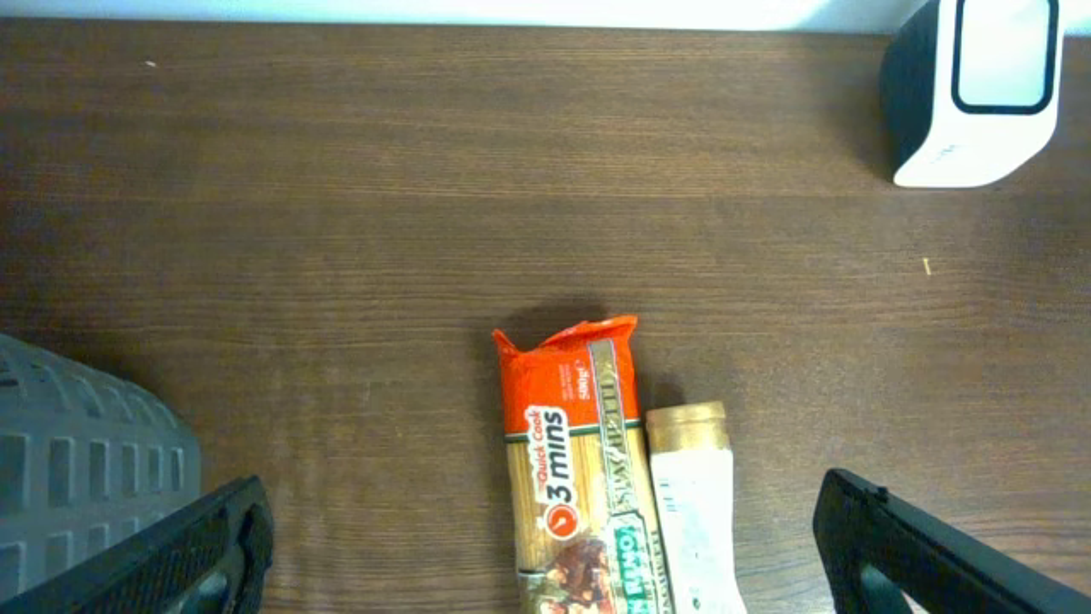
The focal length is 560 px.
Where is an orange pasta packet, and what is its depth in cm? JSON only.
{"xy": [588, 546], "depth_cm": 31.2}
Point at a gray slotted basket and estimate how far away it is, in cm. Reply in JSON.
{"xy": [99, 452], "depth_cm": 23.1}
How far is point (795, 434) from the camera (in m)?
0.373
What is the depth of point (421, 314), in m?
0.375
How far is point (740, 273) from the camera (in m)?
0.399
